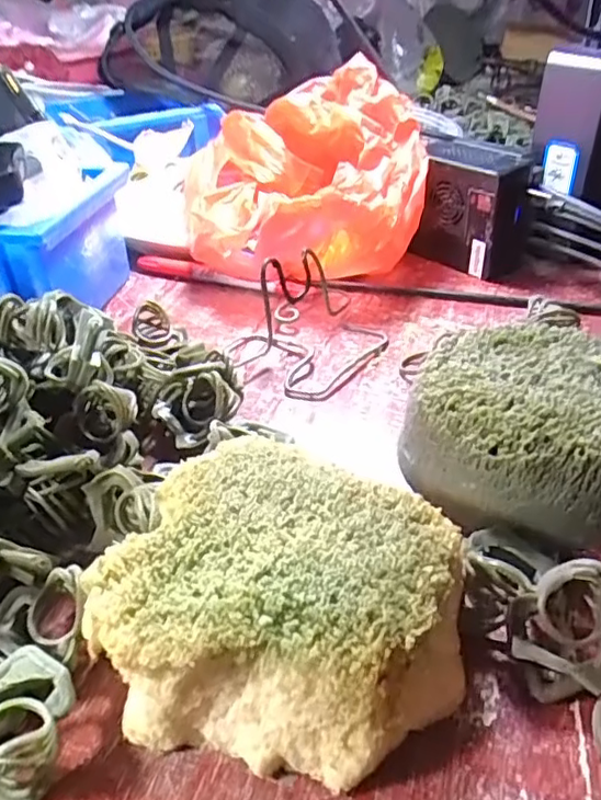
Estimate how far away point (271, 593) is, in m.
0.192
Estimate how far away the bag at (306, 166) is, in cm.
43.7
